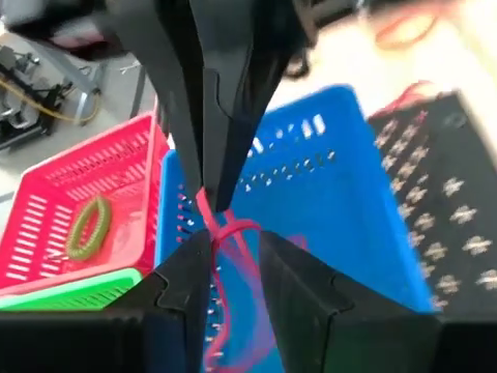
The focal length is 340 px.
In gripper coordinates, the offset from the fingertips to the green basket at (84, 294) is 8.3 centimeters left, 7.2 centimeters down and 7.0 centimeters forward.
Compared with the jaws, the blue basket at (312, 191) is off to the right.
Laterally, the red basket at (112, 165) lies away from the gripper tips by 8.9 centimeters left.
